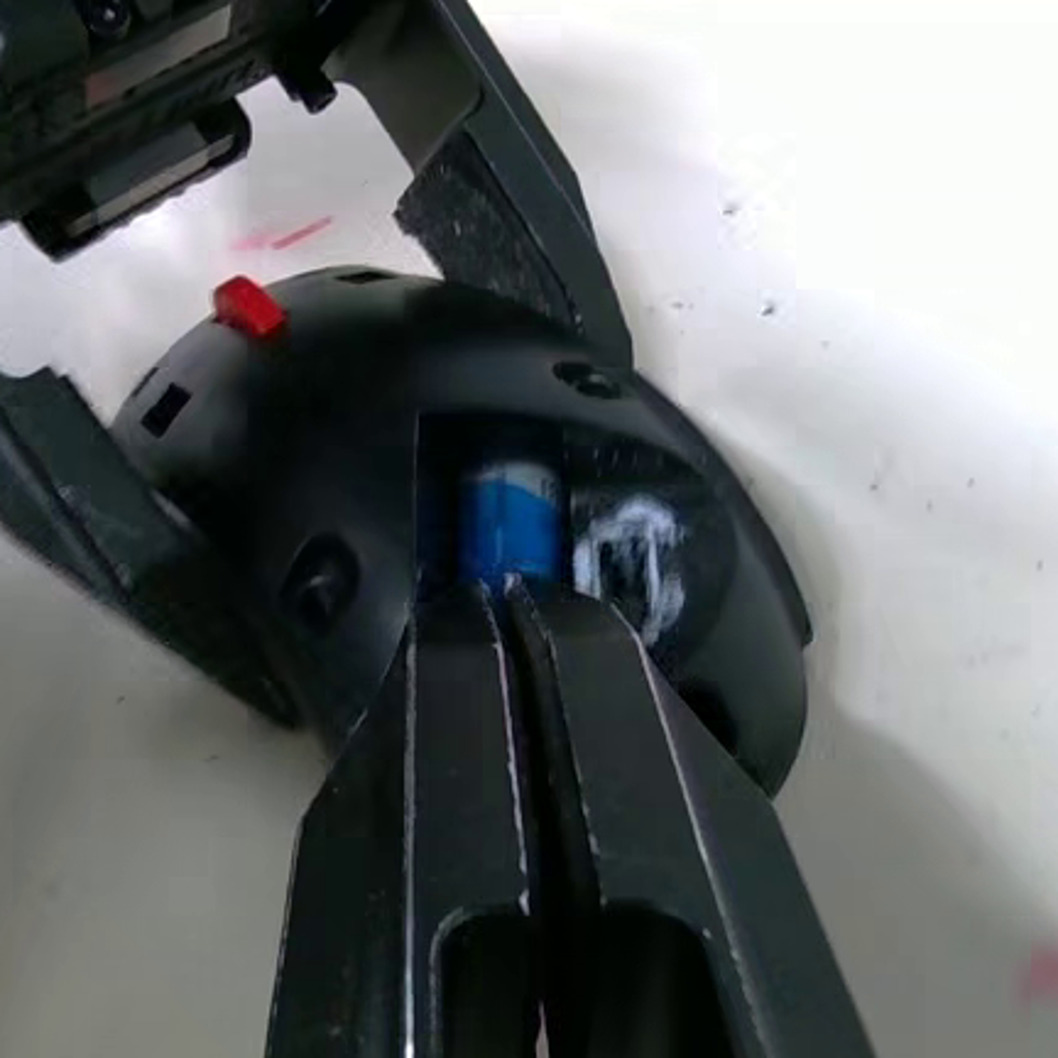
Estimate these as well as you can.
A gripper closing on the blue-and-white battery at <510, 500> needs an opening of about 1.1 cm.
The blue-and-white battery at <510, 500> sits 10.6 cm from the camera.
